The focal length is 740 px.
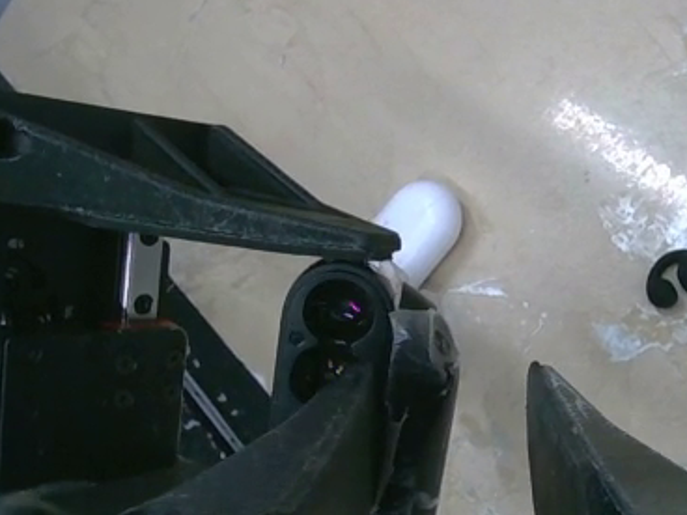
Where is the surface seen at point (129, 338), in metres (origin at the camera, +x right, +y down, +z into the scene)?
(-0.057, 0.022, 0.210)

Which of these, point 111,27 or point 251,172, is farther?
point 111,27

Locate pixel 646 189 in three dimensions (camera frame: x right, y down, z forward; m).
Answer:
(0.131, -0.030, 0.305)

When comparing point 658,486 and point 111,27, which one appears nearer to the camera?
point 658,486

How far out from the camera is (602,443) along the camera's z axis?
0.093m

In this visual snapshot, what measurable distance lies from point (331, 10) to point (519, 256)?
194mm

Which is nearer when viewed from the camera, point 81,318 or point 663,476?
point 663,476

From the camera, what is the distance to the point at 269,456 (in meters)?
0.096

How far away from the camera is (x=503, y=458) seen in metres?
0.318

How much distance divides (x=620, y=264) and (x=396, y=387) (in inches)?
7.64

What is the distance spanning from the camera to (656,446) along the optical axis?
0.920ft

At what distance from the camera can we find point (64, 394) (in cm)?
20.0

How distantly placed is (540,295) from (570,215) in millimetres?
39

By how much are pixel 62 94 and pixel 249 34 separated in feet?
0.572

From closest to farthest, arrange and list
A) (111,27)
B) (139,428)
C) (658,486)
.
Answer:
(658,486) → (139,428) → (111,27)

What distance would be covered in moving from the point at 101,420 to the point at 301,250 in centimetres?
9.0

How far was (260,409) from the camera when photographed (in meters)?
0.402

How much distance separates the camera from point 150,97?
507mm

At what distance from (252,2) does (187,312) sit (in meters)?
0.194

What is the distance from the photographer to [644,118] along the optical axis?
1.024 feet

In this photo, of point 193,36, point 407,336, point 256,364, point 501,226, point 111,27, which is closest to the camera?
point 407,336

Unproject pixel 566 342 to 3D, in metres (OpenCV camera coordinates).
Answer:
(0.098, 0.037, 0.311)

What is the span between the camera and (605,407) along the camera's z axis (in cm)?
29.6
